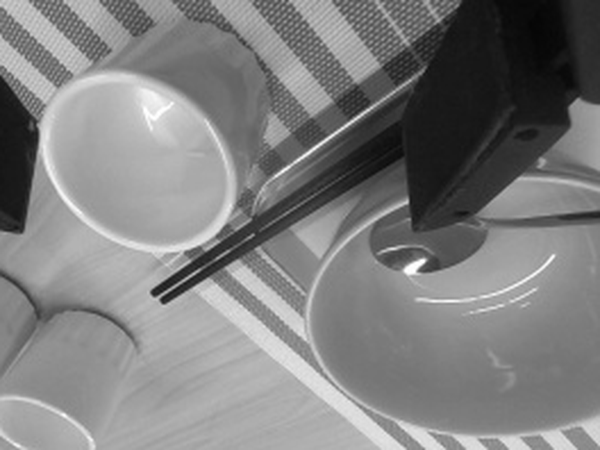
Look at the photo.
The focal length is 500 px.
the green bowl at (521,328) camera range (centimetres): 21
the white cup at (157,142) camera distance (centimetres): 20
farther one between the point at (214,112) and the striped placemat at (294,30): striped placemat at (294,30)
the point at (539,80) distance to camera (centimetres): 6
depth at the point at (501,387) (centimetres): 21
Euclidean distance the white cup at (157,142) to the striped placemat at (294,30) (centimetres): 7
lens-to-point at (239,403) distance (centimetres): 33
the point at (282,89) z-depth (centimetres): 20
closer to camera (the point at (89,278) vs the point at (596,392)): point at (596,392)
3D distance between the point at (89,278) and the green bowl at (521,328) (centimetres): 23
